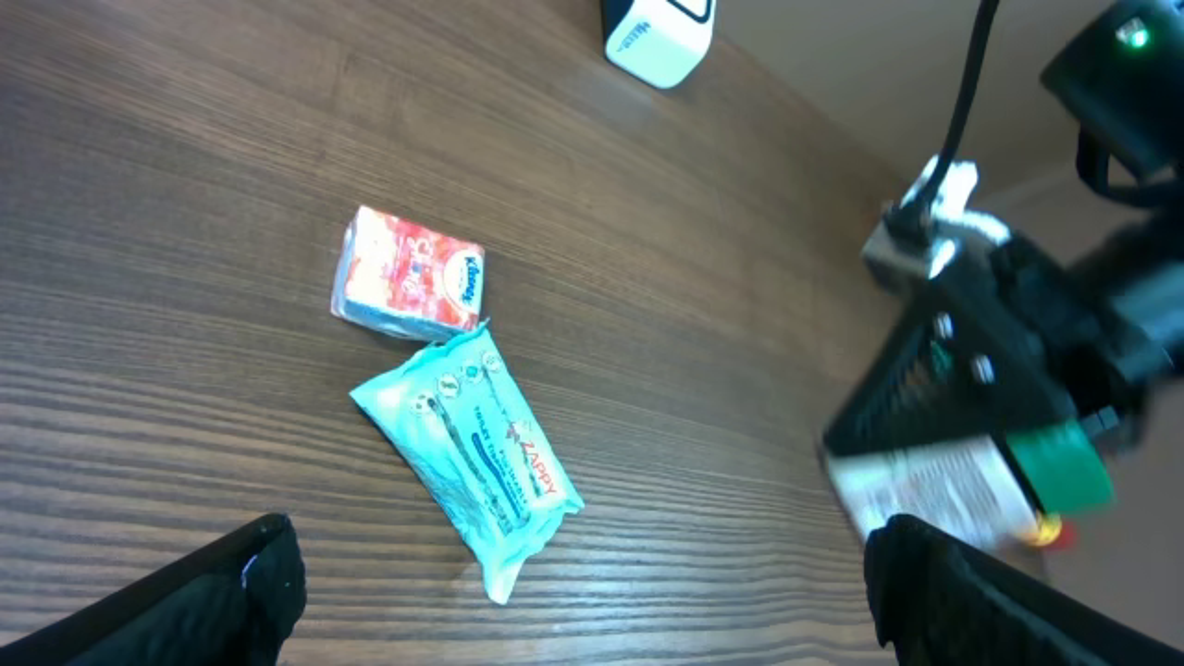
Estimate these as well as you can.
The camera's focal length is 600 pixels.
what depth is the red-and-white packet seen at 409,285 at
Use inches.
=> Its depth is about 11.9 in.
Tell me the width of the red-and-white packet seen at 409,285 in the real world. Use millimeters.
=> About 72 mm.
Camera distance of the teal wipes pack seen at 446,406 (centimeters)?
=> 29.2 cm or so.
